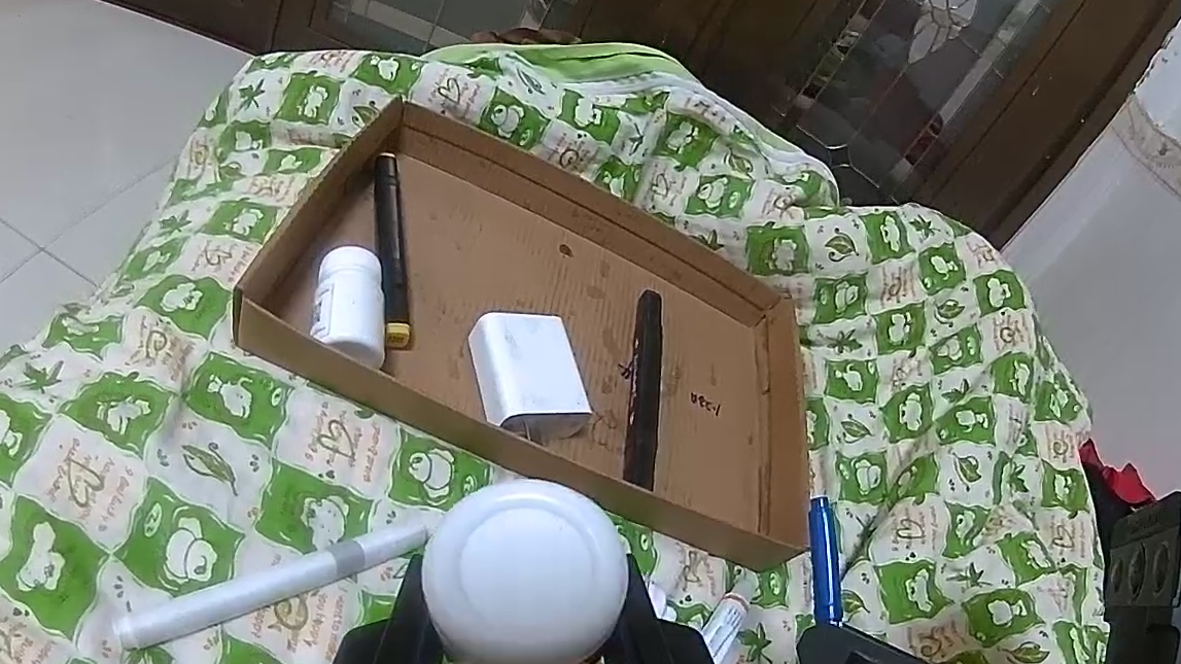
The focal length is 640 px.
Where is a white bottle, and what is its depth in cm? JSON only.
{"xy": [348, 311], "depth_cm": 26.3}
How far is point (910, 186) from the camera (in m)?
1.051
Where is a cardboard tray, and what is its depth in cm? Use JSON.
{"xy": [497, 228], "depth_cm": 38.4}
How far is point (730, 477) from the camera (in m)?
0.351
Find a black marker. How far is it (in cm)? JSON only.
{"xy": [388, 196], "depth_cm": 34.5}
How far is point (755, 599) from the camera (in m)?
0.313
